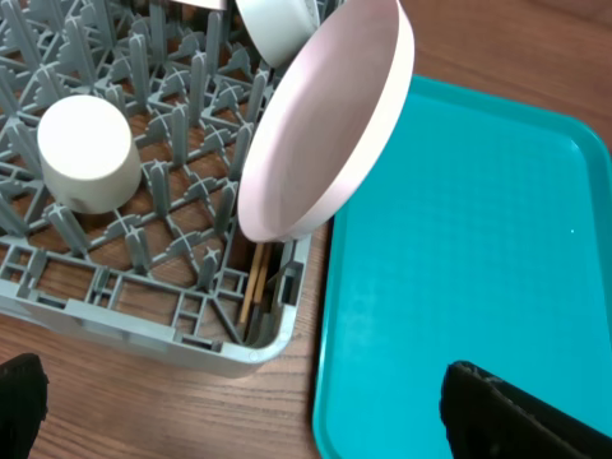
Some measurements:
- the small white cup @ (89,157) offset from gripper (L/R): 98 mm to the left
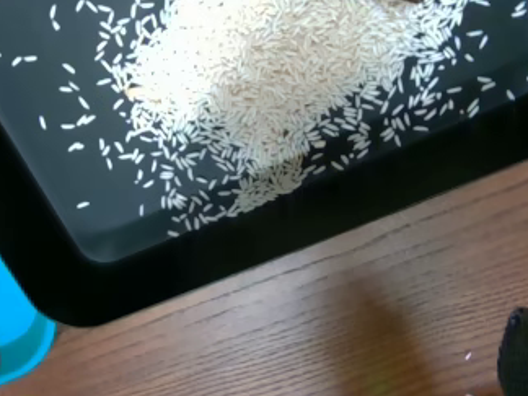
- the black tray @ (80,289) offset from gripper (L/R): 83 mm to the left
